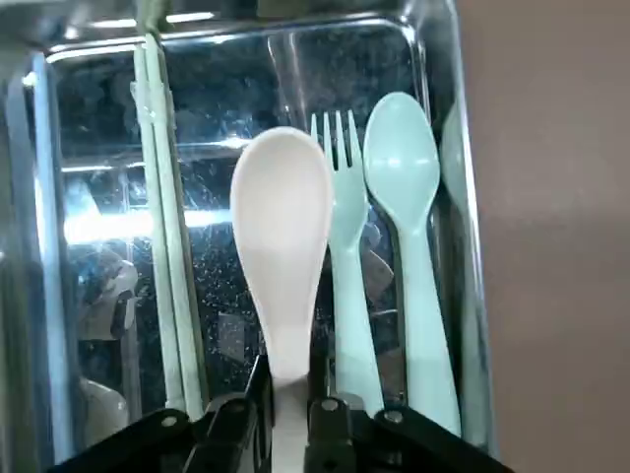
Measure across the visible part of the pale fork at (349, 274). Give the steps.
Physical size ~ 12.6 cm
Edges: (337, 111), (359, 396)
Size in pixels = sqrt((359 - 337)**2 + (396 - 111)**2) = 286 px
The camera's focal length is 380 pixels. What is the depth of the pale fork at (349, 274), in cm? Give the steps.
Depth = focal length * physical size / size in pixels = 380 * 12.6 / 286 = 16.7 cm
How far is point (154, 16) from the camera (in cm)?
17.3
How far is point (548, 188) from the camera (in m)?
0.174
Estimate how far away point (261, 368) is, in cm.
13.6
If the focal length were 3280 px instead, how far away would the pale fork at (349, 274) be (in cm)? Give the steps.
Depth = focal length * physical size / size in pixels = 3280 * 12.6 / 286 = 144.5 cm
